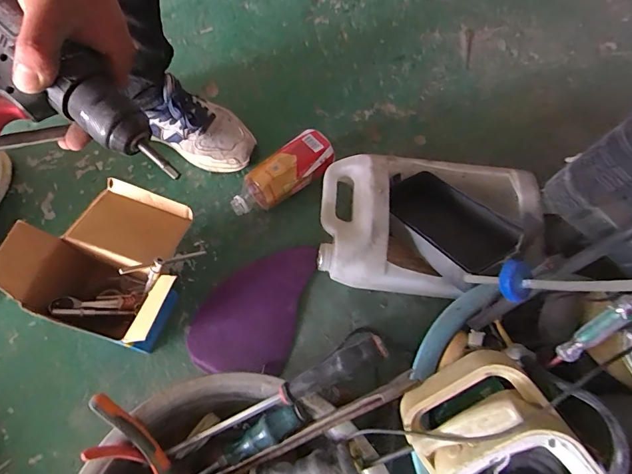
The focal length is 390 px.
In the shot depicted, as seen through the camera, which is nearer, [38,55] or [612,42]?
[38,55]

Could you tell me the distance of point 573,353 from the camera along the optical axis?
358 millimetres

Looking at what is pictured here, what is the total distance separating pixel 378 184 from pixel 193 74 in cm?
45.0

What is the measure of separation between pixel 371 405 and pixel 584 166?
344 millimetres

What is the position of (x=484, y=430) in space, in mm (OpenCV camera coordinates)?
(139, 162, 342)

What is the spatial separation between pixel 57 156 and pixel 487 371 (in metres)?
0.708

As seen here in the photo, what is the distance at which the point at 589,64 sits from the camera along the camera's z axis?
850 mm

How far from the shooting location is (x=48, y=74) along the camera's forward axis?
243 millimetres

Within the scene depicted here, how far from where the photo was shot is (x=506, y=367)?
0.365 metres

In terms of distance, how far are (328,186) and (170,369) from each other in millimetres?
345

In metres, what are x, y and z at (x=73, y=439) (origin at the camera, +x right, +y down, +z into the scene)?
(-0.311, 0.259, 0.470)

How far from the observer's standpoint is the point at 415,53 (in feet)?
2.679

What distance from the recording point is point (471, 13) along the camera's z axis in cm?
89.1

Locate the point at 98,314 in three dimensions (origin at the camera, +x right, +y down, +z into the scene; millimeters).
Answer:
(-283, 101, 480)

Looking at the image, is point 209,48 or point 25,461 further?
point 209,48

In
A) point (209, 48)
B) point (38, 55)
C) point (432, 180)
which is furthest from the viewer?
point (209, 48)

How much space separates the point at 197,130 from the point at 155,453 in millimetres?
448

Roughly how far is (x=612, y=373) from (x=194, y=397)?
0.418 m

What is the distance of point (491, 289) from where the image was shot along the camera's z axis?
46.7 cm

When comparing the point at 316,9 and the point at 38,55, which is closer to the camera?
the point at 38,55

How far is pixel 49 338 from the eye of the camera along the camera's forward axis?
516 mm

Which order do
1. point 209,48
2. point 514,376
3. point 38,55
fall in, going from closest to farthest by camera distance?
point 38,55 → point 514,376 → point 209,48

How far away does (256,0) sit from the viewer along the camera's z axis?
831 millimetres
